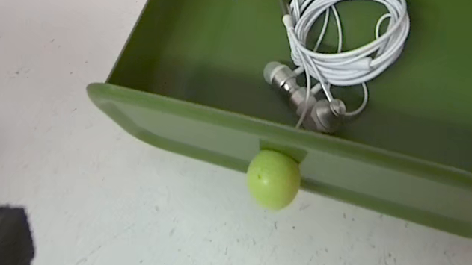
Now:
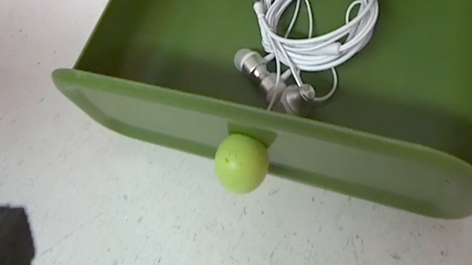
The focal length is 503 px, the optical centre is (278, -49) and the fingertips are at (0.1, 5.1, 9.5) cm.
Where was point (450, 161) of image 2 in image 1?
out of view
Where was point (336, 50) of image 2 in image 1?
[367, 65]
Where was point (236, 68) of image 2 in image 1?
[266, 81]
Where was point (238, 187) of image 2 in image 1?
[270, 203]
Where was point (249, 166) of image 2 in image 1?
[281, 183]
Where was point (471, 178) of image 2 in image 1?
out of view
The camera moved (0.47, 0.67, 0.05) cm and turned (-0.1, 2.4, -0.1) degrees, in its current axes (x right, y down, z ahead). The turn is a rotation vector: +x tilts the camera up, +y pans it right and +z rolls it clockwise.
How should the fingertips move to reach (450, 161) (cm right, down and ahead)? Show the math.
In image 1: out of view, so can't triangulate
Depth ≈ 19.0 cm
Right of the camera ≈ 6.5 cm
Down from the camera ≈ 7.4 cm
Offset = (right, down, depth) - fingertips = (6.5, 7.4, 19.0) - (0.1, 5.1, 9.5) = (6.4, 2.3, 9.5) cm
If I closed now, would that point be between the fingertips? no
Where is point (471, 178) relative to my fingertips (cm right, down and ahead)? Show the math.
In image 1: out of view, so can't triangulate
Depth ≈ 19.0 cm
Right of the camera ≈ 7.3 cm
Down from the camera ≈ 8.0 cm
Offset = (right, down, depth) - fingertips = (7.3, 8.0, 19.0) - (0.1, 5.1, 9.5) = (7.2, 2.9, 9.5) cm
If I closed now, would that point be between the fingertips? no
